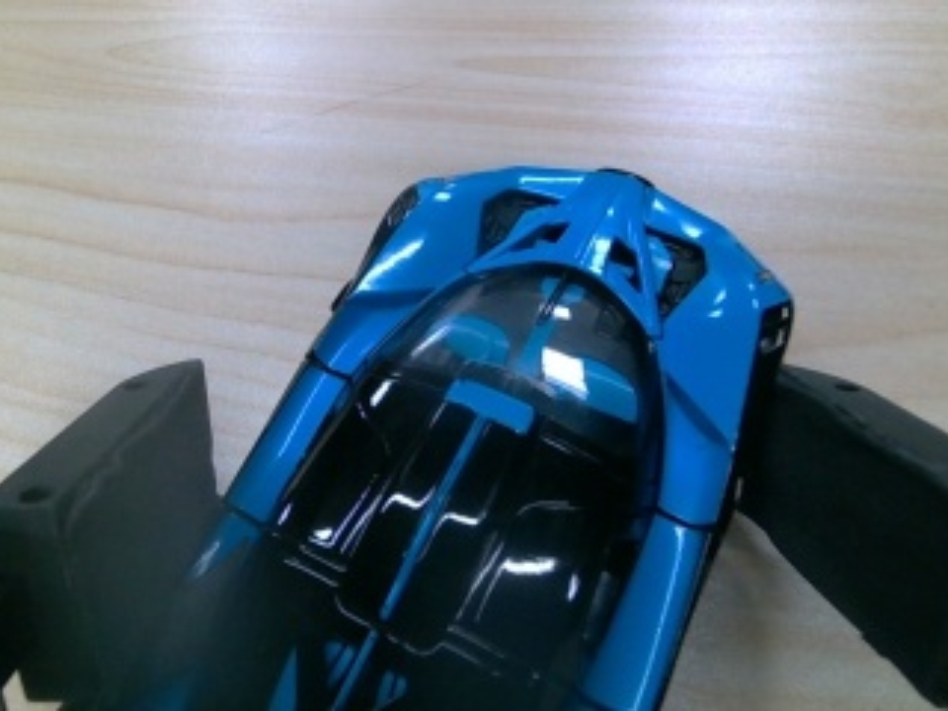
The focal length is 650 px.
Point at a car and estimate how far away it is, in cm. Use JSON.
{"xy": [478, 496], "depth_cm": 7.1}
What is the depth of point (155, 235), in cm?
14.7
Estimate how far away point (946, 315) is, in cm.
11.8
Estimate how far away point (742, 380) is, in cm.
7.8
